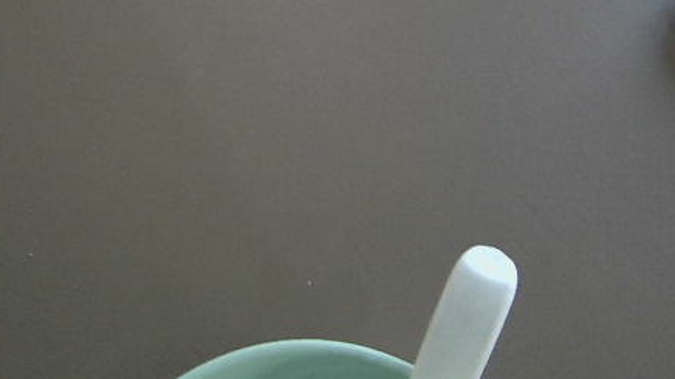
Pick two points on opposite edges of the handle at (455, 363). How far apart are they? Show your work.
Physical span ≈ 1.7 cm
Opposite edges: (420, 349), (482, 374)
Span in pixels = √((482 - 420)² + (374 - 349)²) = 67 px
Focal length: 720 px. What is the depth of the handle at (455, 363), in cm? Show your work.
Depth = focal length · physical span / span in pixels = 720 · 1.7 / 67 = 18.3 cm
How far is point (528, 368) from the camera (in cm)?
24.5
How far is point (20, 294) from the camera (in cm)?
26.9
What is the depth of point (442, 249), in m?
0.267
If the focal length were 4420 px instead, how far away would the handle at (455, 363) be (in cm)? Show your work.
Depth = focal length · physical span / span in pixels = 4420 · 1.7 / 67 = 112.1 cm
